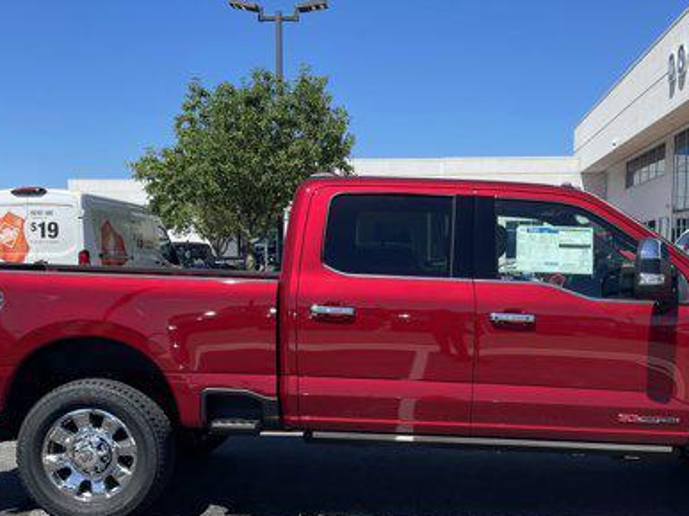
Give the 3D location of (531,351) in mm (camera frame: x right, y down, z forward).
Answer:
(1026, 512, 4661)

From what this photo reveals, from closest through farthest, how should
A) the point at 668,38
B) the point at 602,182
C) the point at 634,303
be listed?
the point at 634,303, the point at 668,38, the point at 602,182

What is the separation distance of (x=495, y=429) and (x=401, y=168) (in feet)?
156

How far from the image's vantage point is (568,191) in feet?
16.1

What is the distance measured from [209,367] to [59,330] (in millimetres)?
878

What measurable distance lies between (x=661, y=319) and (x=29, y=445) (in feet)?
11.9

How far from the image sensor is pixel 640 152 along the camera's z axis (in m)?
39.1

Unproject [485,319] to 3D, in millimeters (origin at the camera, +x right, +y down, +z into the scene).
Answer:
(773, 337, 4690)

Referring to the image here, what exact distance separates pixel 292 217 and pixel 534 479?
8.56 feet

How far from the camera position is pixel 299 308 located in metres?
4.87

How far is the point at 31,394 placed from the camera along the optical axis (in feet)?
17.9

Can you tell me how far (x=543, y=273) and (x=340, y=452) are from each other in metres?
2.81

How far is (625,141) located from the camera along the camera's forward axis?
3650cm

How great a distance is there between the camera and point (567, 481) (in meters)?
5.95

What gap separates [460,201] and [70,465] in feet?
8.92

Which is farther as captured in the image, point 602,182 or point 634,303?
point 602,182

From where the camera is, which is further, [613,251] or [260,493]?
[260,493]

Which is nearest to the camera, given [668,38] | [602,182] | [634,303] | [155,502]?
[634,303]

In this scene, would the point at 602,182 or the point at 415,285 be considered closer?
the point at 415,285

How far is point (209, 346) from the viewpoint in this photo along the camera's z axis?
495cm

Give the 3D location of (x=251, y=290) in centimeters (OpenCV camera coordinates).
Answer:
(-52, 19, 491)

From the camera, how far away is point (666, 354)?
4.58 metres

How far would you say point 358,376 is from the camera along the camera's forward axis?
4.83m
